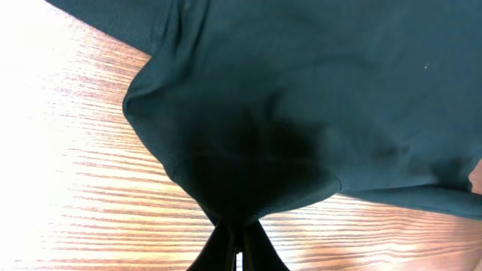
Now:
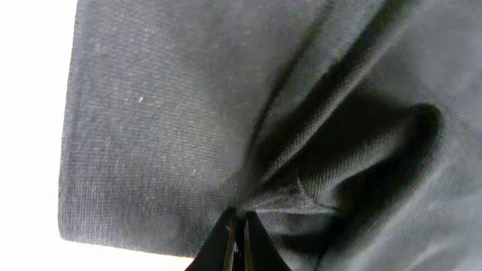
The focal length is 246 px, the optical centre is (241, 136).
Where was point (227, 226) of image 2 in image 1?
on the gripper
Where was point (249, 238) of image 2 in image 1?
on the gripper
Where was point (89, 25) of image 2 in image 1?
out of view
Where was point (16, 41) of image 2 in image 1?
out of view
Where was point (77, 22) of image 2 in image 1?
out of view
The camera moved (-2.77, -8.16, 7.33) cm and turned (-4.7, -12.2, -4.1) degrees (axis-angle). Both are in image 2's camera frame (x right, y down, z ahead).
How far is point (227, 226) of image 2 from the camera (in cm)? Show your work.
In image 1: it moves with the camera, so can't triangulate
Depth: about 7.8 cm
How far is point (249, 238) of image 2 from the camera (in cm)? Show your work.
In image 1: it moves with the camera, so can't triangulate
Depth: about 7.0 cm
